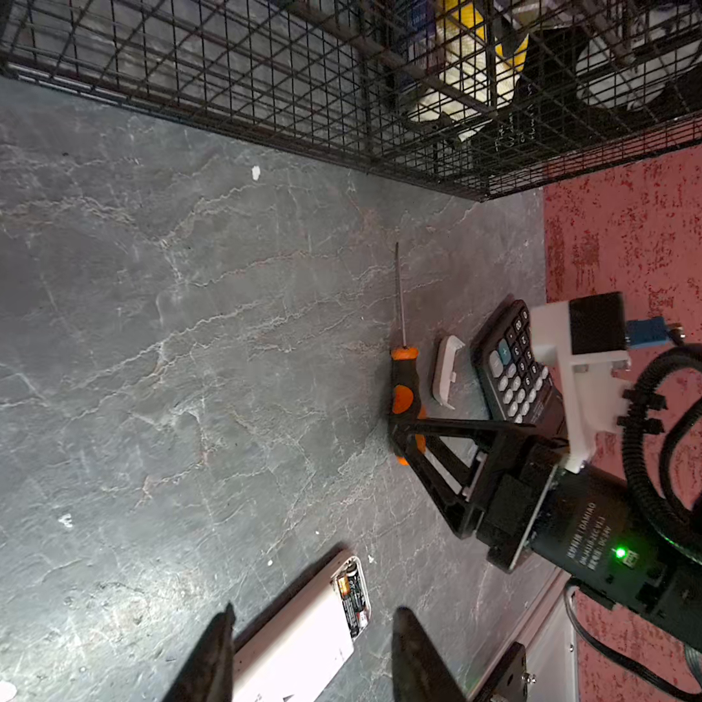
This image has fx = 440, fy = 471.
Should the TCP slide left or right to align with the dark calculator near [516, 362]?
right

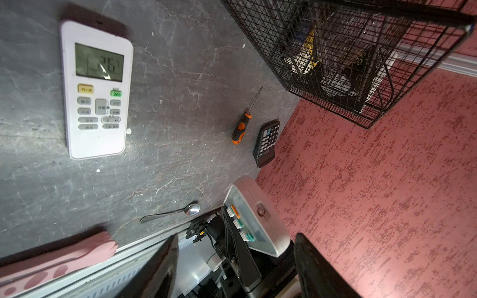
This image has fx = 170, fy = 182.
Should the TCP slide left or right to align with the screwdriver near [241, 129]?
right

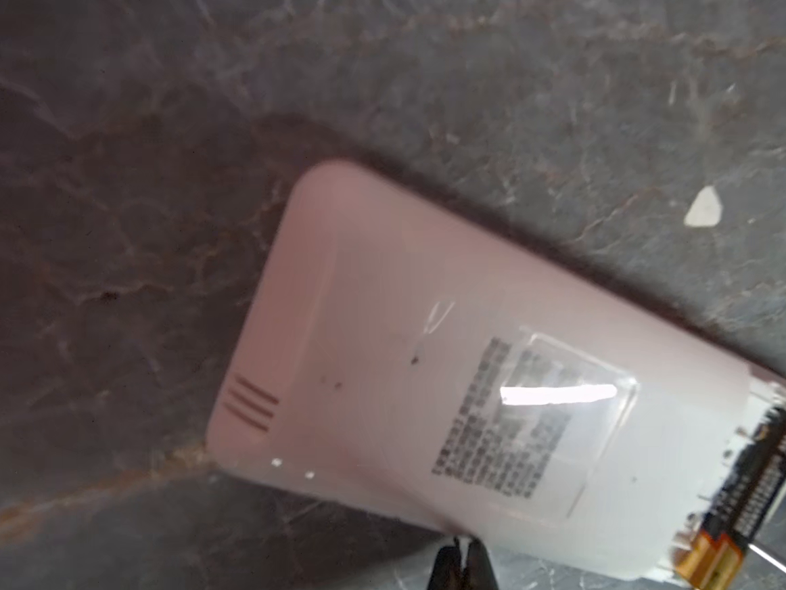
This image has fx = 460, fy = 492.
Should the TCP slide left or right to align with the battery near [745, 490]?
right

